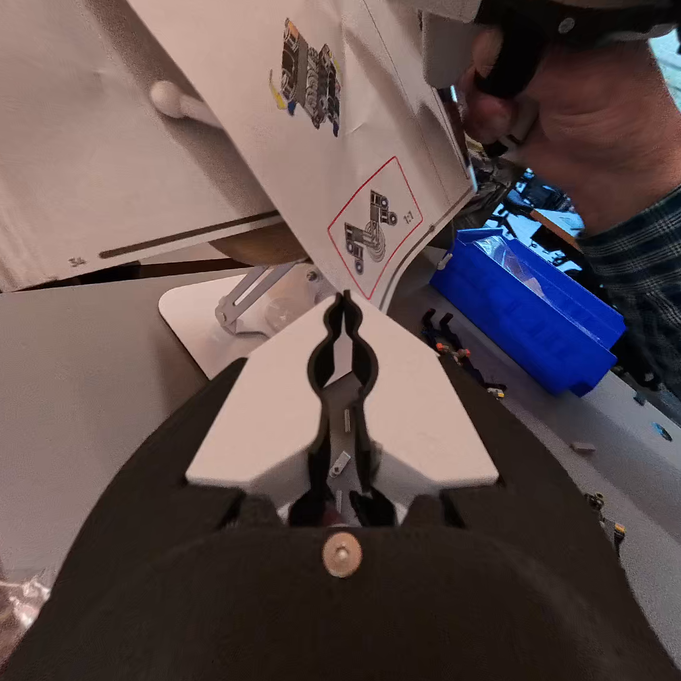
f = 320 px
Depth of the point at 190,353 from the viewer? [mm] ~283 mm
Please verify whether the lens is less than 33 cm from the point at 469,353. no
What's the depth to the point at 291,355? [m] ~0.096 m
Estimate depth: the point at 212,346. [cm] ~29.7 cm
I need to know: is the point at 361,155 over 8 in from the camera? no
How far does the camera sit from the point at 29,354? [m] ~0.234 m
